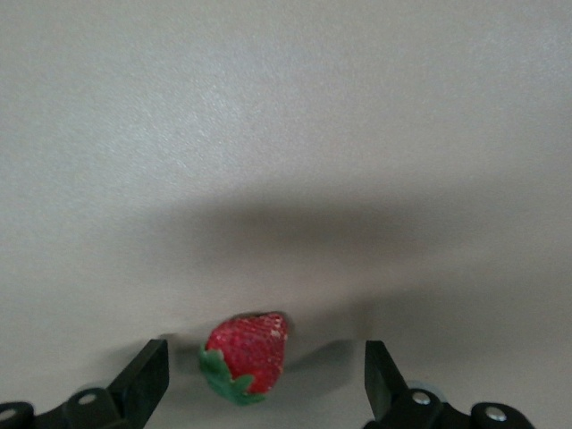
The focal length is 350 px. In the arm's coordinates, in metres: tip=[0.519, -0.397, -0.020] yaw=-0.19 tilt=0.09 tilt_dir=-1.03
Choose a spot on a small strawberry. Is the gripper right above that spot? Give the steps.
Small strawberry: at (241, 357)
Where the gripper would land: (267, 349)
Offset right in the image ≈ -0.010 m
Offset up in the image ≈ 0.013 m (measured parallel to the ground, though from here the point appears below the landing spot)
Image right, in the arm's axes = (cos(yaw), sin(yaw)) = (cos(-0.19), sin(-0.19)) = (0.982, -0.189)
Image up, in the arm's axes = (-sin(yaw), cos(yaw)) = (0.189, 0.982)
Move = offset right · image right + offset up · image up = -0.010 · (0.982, -0.189) + 0.013 · (0.189, 0.982) = (-0.007, 0.015) m
Target = tip + move = (0.519, -0.397) + (-0.007, 0.015) = (0.512, -0.382) m
Length of the move = √((-0.007)² + 0.015²) = 0.017 m
Lined up (within 0.02 m)? 0.017 < 0.02, so yes
